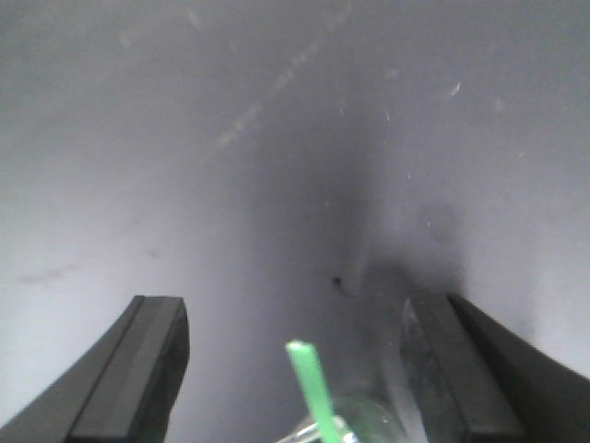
1. how far is the green spoon at pixel column 310, row 377 from the spot at pixel column 143, row 177 in real life
Use cm.
13.7 centimetres
2. Ranking the green spoon at pixel column 310, row 377 and the spot at pixel column 143, row 177 by distance from the camera, which comes out farther?
the spot at pixel column 143, row 177
3. Can you tell how far the spot at pixel column 184, row 329 is from the camera? Use cm.
11.1 centimetres
4. How far does the spot at pixel column 293, row 277 lie from the point of view of this shot? Use cm.
21.5 centimetres
5. In this picture, how far from the camera is the spot at pixel column 528, row 24? Use cm.
18.5 centimetres
